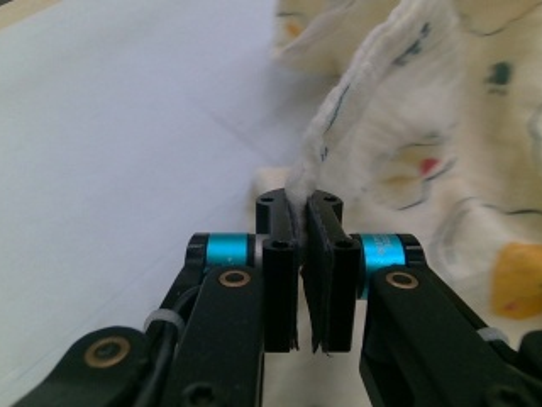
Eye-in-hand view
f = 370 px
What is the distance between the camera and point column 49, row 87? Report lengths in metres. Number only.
0.198
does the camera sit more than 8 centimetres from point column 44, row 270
yes
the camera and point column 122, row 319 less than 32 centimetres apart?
yes
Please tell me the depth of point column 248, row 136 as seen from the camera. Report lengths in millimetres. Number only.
175
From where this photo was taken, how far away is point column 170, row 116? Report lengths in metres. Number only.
0.184
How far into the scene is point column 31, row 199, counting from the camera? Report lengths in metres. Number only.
0.159
